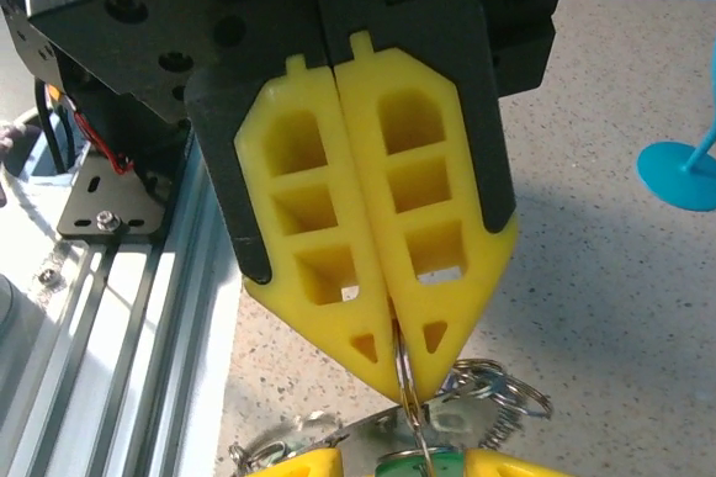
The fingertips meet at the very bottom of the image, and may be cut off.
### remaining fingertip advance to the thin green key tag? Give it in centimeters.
1.0cm

